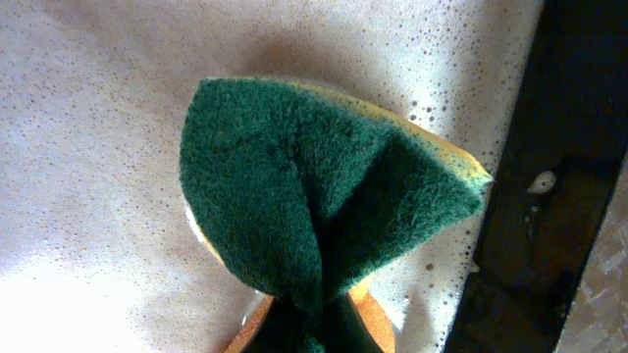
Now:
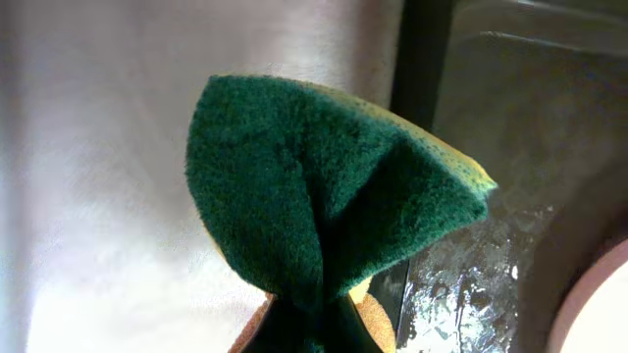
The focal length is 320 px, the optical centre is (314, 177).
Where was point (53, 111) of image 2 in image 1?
out of view
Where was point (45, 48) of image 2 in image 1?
out of view
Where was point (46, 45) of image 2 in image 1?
out of view
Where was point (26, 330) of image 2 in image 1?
out of view
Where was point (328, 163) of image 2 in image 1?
moved
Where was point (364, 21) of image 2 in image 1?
out of view
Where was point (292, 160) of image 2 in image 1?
moved
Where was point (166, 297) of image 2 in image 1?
[171, 306]
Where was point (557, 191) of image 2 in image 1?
out of view
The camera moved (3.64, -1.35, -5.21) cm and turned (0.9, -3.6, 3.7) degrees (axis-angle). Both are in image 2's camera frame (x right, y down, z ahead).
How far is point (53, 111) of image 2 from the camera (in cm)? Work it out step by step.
In image 1: out of view, so can't triangulate
Estimated depth ≈ 13.5 cm
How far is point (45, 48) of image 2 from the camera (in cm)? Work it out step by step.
In image 1: out of view, so can't triangulate
Estimated depth ≈ 13.1 cm
